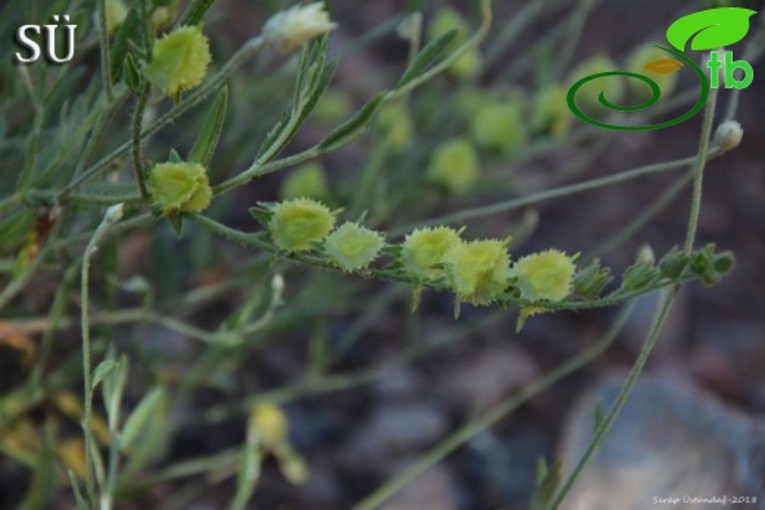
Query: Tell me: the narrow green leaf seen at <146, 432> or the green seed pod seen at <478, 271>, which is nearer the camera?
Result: the green seed pod
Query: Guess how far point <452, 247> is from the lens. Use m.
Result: about 0.190 metres
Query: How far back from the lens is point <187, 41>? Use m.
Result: about 0.183 metres
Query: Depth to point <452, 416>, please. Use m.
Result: about 0.341 metres
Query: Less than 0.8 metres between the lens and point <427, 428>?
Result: yes
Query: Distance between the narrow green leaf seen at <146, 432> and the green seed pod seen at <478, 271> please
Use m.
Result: about 0.097 metres
